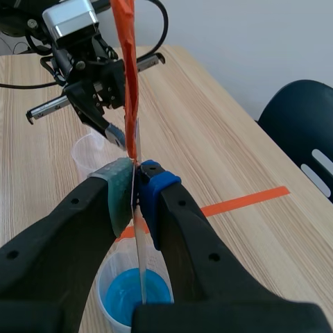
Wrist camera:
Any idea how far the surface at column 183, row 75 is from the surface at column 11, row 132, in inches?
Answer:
Roughly 19.1 inches in a straight line.
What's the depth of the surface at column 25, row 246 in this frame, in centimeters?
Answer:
Maybe 6.6 centimeters.
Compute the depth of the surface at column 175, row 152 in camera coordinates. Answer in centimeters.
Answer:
Maybe 57.0 centimeters.
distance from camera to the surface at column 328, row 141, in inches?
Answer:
It's about 26.0 inches away.
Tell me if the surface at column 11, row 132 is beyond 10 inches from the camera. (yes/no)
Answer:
yes
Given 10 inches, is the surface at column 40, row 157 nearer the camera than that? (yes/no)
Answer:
no
